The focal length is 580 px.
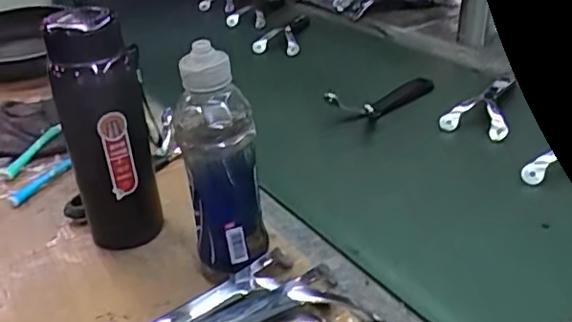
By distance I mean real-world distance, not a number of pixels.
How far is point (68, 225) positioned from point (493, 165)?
20.52 inches

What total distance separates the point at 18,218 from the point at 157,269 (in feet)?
0.690

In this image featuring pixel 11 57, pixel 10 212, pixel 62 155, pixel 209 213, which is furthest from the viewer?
pixel 11 57

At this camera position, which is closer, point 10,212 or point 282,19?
point 10,212

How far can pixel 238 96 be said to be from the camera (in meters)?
0.493

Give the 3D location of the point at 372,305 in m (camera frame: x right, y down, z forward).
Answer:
(0.078, 0.130, 0.524)

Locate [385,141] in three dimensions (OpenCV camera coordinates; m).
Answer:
(0.138, -0.027, 0.813)

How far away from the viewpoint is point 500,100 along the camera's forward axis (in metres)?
0.850

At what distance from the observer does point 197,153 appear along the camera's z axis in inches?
19.29

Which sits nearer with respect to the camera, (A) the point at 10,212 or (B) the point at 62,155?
(A) the point at 10,212

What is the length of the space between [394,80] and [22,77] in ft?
2.132

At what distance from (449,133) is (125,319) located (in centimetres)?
50.5

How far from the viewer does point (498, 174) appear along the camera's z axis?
0.723m

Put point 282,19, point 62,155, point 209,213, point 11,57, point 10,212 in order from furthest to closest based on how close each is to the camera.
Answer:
point 282,19
point 11,57
point 62,155
point 10,212
point 209,213

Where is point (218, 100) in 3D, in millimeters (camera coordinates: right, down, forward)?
(-56, -50, 479)

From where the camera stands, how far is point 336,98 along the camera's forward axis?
33.54 inches

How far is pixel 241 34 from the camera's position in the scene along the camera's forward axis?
1245 mm

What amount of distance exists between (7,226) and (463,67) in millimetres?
766

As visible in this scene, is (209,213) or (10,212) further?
(10,212)

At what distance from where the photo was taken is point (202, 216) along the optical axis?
53.5cm

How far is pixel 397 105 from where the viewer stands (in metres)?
0.899

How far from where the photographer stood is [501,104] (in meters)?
0.830

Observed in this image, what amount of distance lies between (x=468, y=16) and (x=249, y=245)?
2.655 ft
